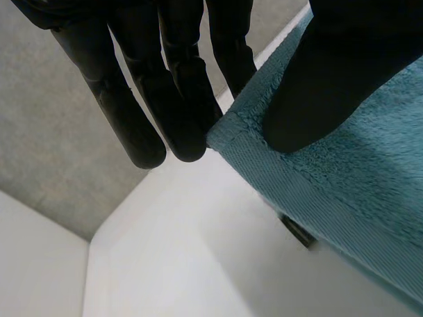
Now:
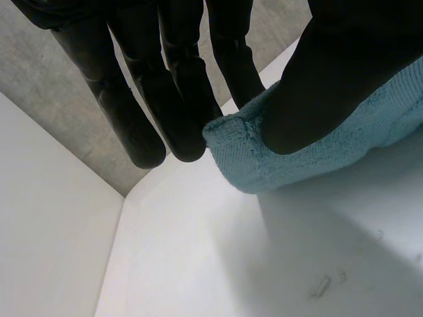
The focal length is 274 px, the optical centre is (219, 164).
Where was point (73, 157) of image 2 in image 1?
[24, 207]
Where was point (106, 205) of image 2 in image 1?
[69, 257]
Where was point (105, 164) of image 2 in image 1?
[62, 209]
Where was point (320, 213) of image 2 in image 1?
[324, 284]
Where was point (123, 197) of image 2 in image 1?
[88, 241]
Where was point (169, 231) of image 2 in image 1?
[150, 293]
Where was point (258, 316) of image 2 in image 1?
out of view
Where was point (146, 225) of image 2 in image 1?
[121, 283]
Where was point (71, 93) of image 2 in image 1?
[14, 136]
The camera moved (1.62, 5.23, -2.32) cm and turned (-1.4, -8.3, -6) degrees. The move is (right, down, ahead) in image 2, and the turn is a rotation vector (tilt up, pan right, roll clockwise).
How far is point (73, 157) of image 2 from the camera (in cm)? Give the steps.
In image 1: (24, 207)
Lens distortion: small
With the camera's turn undone = (24, 207) rotated by (1.4, 8.3, 6) degrees = (76, 180)
Disparity in y = 180 − 157 = 23 px
Pixels from centre = 180 − 164 = 16 px
Depth = (focal length × move down − pixels from centre × move ahead) ÷ disparity = (274 × 5.23 − 16 × (-2.32)) ÷ 23 = (1433.02 − (-37.12)) ÷ 23 = 1470.14 ÷ 23 = 63.9 cm
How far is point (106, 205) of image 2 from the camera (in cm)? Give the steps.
In image 1: (69, 257)
Lens distortion: small
With the camera's turn undone = (69, 257) rotated by (1.4, 8.3, 6) degrees = (110, 231)
Disparity in y = 231 − 205 = 26 px
Pixels from centre = 231 − 164 = 67 px
Depth = (focal length × move down − pixels from centre × move ahead) ÷ disparity = (274 × 5.23 − 67 × (-2.32)) ÷ 26 = (1433.02 − (-155.44)) ÷ 26 = 1588.46 ÷ 26 = 61.1 cm
